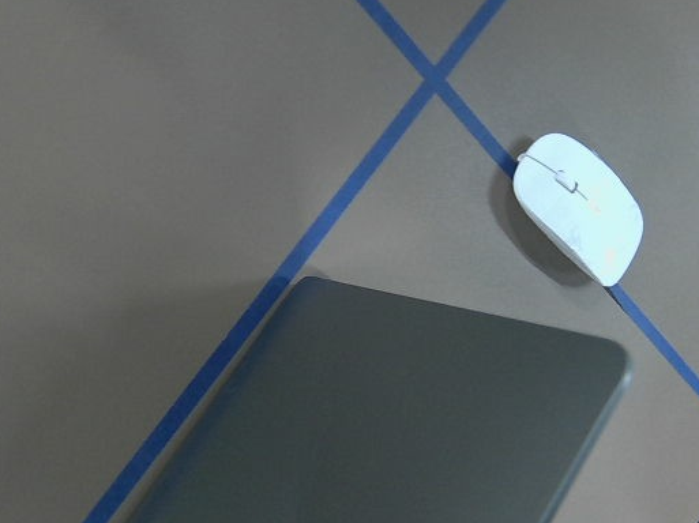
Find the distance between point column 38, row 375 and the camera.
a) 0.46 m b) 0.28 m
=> b)
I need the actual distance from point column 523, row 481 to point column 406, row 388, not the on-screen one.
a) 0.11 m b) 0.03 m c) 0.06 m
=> c)
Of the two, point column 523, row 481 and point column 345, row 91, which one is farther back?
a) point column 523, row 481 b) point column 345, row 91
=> b)
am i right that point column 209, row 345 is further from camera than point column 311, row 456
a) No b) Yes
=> b)
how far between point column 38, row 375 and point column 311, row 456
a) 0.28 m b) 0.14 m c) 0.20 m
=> b)
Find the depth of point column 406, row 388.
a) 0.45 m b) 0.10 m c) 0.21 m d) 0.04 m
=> c)
